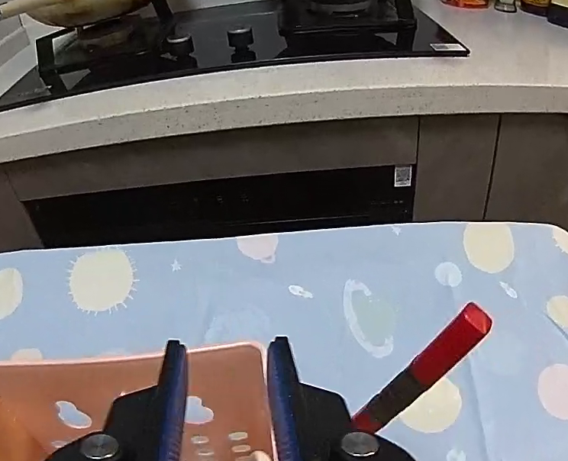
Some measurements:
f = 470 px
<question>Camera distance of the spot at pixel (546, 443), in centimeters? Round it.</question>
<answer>I'd say 26 cm.</answer>
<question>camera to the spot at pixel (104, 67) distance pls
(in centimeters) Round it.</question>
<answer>Somewhere near 71 cm.</answer>
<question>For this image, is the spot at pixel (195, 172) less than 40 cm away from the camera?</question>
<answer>No</answer>
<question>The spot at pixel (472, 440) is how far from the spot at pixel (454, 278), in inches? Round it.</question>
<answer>It comes to 6 in.</answer>
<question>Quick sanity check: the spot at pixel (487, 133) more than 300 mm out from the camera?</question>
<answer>Yes</answer>
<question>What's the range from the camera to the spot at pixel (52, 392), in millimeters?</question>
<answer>Maybe 177 mm.</answer>
